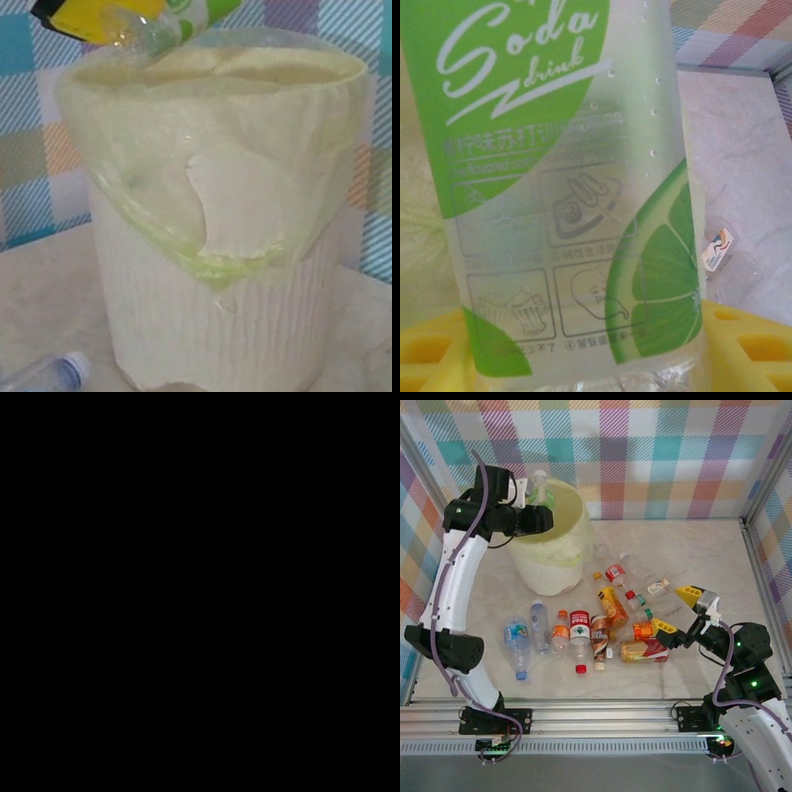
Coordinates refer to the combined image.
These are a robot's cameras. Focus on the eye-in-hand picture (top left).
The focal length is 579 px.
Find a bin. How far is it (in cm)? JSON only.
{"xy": [232, 275], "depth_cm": 44.7}
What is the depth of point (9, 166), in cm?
91.1
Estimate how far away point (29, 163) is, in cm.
93.3
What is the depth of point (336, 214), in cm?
45.9
